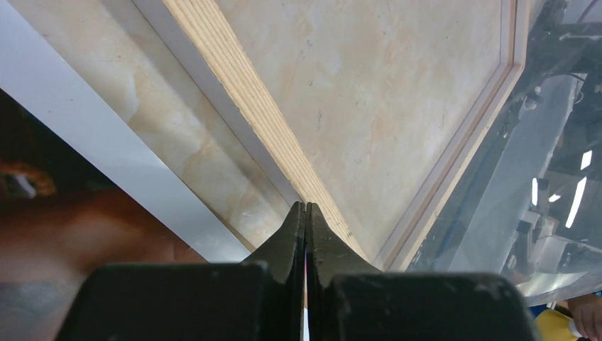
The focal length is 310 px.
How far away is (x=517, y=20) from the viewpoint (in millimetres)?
338

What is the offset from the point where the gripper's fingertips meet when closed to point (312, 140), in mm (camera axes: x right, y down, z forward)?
(4, -36, 25)

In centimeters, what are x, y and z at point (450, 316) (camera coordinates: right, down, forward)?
(1.4, 1.4, 3.0)

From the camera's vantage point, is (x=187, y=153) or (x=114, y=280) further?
(x=187, y=153)

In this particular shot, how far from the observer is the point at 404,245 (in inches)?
10.99

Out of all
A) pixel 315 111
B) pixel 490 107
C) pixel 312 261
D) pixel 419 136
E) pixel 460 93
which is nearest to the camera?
pixel 312 261

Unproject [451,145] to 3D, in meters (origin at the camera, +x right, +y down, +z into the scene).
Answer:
(0.150, -0.025, 0.316)

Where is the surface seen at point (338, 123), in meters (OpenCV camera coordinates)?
(0.020, -0.028, 0.187)

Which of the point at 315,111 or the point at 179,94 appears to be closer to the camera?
the point at 179,94

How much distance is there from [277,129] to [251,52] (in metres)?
0.037

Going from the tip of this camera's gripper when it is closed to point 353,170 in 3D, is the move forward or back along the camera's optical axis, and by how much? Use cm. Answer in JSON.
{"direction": "forward", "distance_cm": 6.2}

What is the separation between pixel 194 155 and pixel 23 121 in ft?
0.178

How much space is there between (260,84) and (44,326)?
11.2 cm

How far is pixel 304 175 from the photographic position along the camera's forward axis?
14.7cm

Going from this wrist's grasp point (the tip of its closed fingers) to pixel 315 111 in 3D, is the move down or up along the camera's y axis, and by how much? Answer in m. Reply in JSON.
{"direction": "up", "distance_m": 0.052}

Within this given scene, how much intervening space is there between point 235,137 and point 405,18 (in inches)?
5.85

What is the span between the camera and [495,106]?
13.67 inches

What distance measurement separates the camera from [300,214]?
0.122 metres

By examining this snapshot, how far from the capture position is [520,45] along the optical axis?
1.161ft

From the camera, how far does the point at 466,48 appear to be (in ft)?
0.940

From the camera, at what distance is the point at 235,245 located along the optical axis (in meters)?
0.149

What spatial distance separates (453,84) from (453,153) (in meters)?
0.071

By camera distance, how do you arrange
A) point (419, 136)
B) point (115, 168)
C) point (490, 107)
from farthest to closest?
point (490, 107), point (419, 136), point (115, 168)

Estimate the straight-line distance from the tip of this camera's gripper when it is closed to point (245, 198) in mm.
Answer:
31

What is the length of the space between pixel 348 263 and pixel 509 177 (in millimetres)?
572

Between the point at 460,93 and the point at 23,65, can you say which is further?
the point at 460,93

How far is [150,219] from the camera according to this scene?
11.6cm
